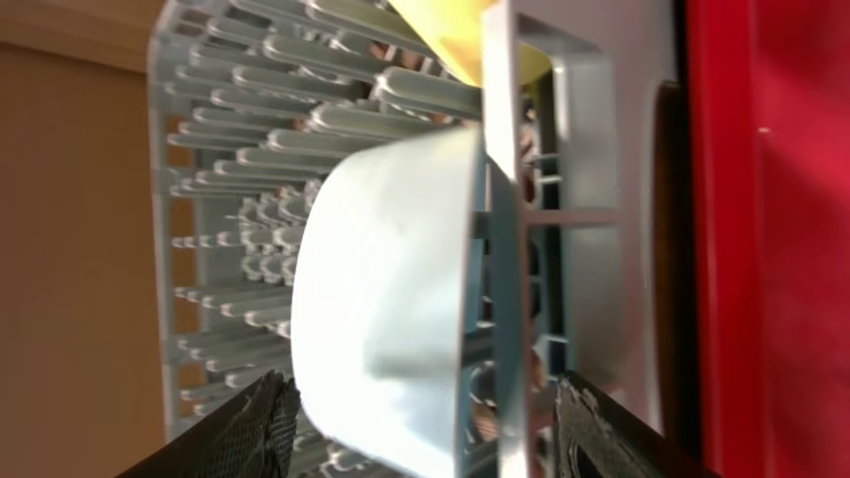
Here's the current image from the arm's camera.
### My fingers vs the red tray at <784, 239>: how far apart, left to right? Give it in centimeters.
12.0 cm right

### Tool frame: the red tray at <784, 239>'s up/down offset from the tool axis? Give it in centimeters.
1.0 cm up

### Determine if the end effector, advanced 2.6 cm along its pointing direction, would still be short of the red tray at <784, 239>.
yep

